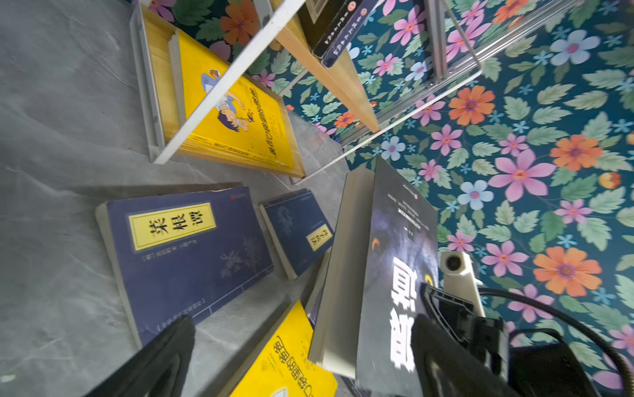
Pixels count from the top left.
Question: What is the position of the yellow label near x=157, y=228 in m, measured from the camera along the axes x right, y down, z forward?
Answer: (-0.146, 0.025, 0.221)

